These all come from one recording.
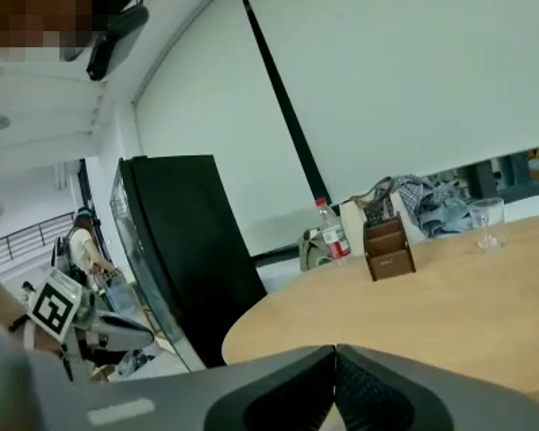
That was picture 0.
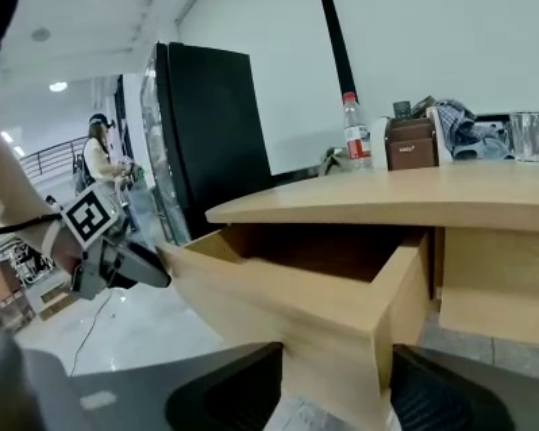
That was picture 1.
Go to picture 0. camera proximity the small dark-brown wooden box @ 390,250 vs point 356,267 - The small dark-brown wooden box @ 390,250.
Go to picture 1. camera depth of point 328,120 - 40.6 inches.
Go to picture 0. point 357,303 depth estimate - 13.6 inches.
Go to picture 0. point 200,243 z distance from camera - 31.1 inches.
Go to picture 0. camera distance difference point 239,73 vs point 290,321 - 33.4 inches.
